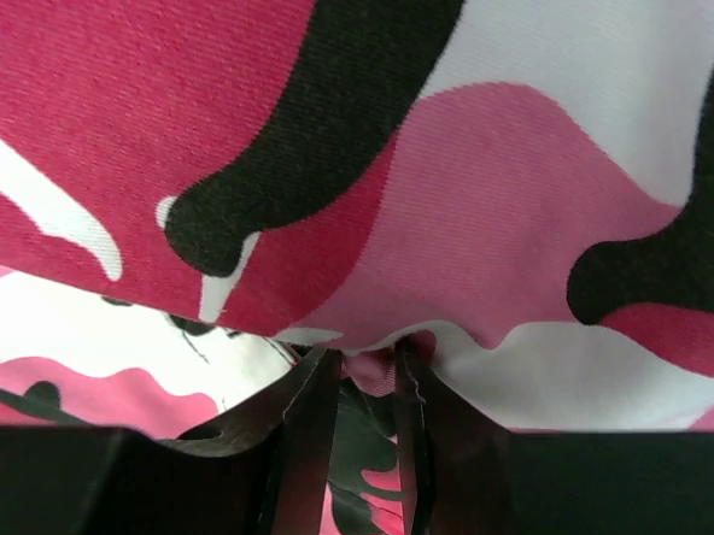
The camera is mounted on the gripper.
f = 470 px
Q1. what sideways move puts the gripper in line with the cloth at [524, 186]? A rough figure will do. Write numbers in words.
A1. Right: three centimetres

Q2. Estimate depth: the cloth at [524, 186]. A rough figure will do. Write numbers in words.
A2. Nine centimetres

